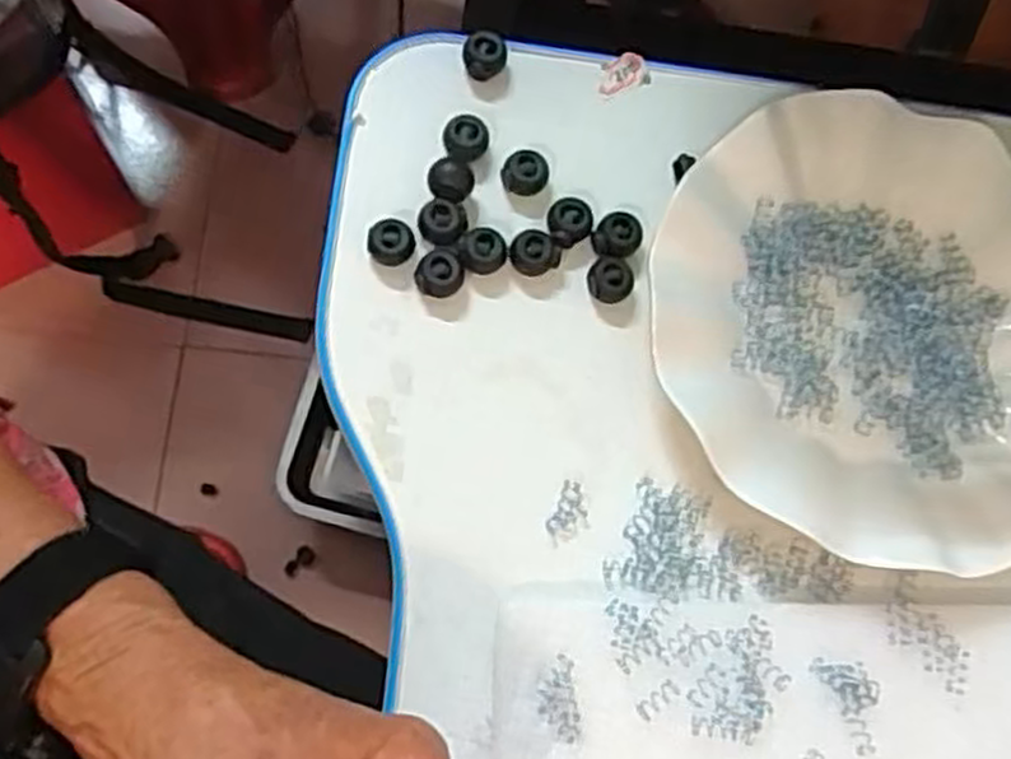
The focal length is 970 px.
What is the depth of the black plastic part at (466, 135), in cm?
38.2
